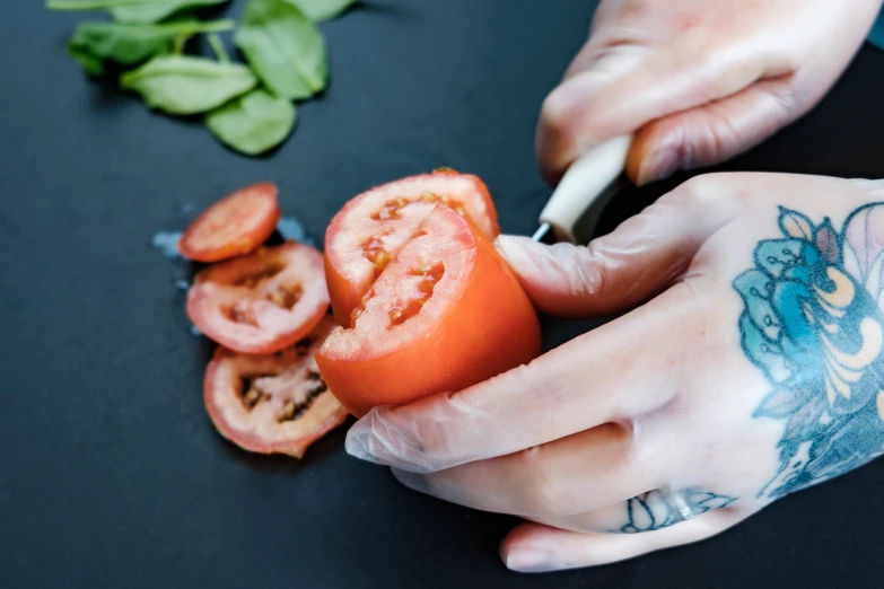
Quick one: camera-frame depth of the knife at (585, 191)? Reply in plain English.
From the lens, the knife at (585, 191) is about 36.1 cm away.
